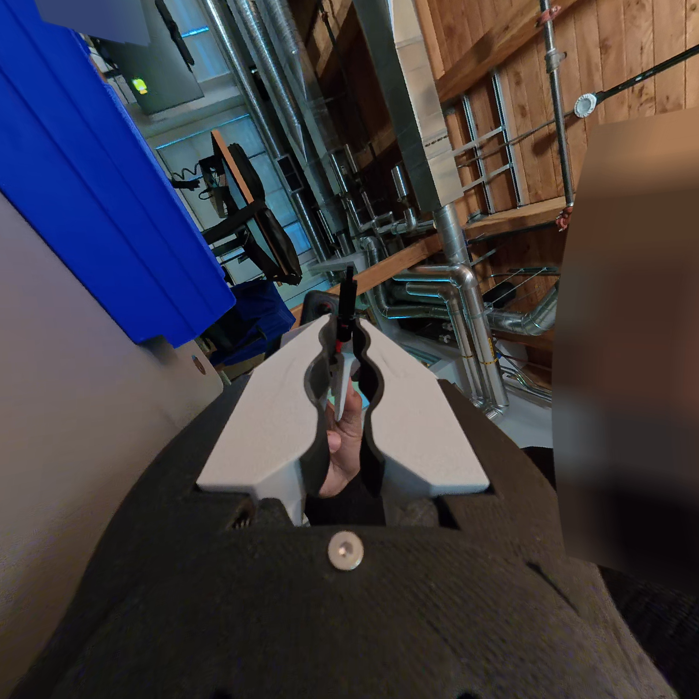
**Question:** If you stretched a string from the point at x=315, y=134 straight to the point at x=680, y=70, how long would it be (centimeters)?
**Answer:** 382.4

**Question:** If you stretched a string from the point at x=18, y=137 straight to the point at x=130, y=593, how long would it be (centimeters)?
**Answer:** 31.0

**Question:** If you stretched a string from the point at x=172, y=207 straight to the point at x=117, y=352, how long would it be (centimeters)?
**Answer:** 12.9

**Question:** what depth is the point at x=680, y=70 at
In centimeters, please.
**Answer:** 159.9

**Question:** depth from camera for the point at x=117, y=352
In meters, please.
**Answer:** 0.242

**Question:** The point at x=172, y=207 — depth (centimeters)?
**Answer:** 24.7

